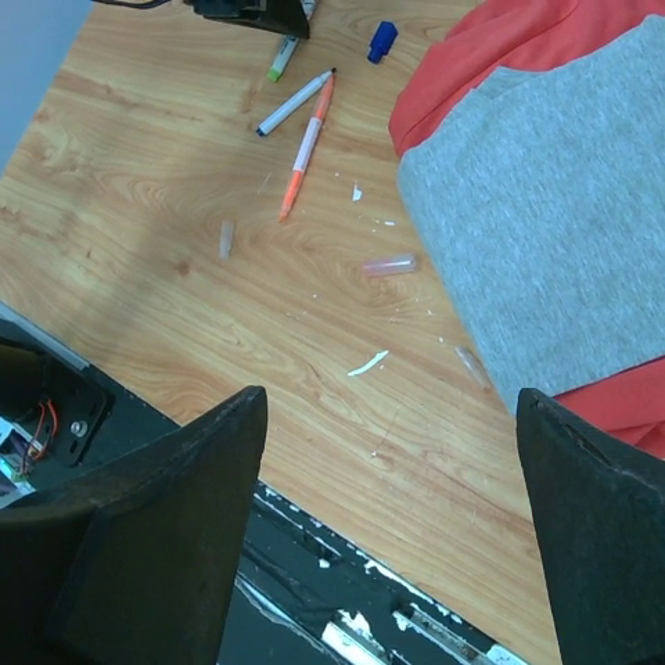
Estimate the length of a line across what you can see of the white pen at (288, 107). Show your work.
Actual span ≈ 8.6 cm
Endpoints: (258, 134), (333, 68)
Span in the image = √((333 − 258)² + (134 − 68)²) = 100 px
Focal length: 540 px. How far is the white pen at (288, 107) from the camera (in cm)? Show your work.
Distance = focal length × actual span / span in the image = 540 × 8.6 / 100 = 46.4 cm
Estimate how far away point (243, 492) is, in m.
0.13
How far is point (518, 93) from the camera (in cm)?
34.4
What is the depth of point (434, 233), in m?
0.35
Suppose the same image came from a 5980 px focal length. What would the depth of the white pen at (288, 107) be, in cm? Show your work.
Distance = focal length × actual span / span in the image = 5980 × 8.6 / 100 = 514.3 cm
